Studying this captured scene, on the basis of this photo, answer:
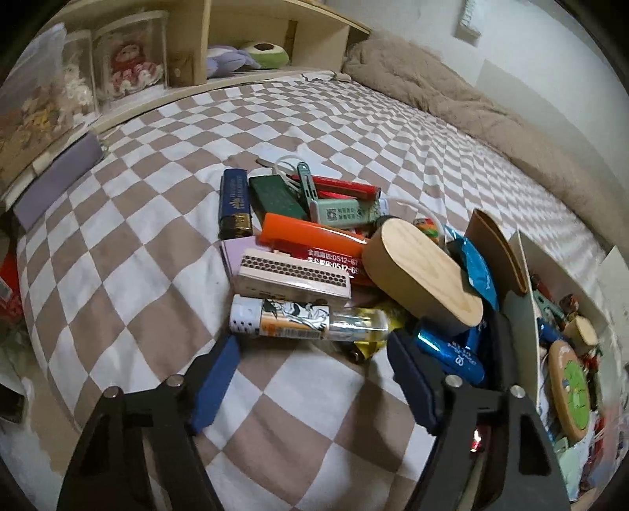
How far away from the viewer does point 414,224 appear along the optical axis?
0.212 m

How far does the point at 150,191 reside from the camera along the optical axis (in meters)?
0.164

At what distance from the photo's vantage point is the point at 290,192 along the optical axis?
18.3 centimetres

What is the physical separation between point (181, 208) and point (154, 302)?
0.268 feet

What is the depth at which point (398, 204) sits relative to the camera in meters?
0.232

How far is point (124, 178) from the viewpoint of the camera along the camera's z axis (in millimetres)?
170

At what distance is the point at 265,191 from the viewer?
0.179 meters

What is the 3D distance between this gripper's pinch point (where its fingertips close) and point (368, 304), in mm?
40

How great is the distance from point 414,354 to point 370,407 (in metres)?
0.043

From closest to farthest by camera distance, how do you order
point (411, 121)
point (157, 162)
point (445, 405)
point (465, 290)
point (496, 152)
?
point (445, 405), point (465, 290), point (157, 162), point (411, 121), point (496, 152)

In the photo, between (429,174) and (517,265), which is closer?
(517,265)

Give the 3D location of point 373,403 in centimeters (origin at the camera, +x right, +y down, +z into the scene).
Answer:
(3.1, 6.8, 10.7)

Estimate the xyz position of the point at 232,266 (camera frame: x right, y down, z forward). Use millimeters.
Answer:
(-46, -2, 134)

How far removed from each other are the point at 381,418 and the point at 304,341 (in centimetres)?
5.8

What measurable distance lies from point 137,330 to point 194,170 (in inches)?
6.21

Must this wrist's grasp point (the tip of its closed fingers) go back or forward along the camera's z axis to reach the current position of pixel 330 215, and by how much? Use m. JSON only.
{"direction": "forward", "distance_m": 0.035}

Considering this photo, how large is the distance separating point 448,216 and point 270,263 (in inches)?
9.49

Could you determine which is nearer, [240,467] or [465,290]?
[240,467]

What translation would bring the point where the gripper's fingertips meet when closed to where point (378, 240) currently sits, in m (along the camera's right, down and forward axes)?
(0.038, -0.051, 0.000)

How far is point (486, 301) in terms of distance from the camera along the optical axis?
14.0 cm

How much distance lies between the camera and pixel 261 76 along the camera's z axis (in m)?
0.471

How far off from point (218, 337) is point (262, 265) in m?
0.042

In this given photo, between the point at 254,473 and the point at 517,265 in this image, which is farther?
the point at 517,265

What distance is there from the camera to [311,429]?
3.63 inches

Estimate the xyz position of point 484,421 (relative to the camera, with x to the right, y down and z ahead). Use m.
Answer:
(0.059, 0.052, 0.054)

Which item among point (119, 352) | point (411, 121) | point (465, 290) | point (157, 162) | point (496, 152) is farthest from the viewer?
point (496, 152)

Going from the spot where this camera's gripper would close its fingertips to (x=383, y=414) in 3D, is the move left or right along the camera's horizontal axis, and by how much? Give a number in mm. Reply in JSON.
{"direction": "right", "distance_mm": 37}
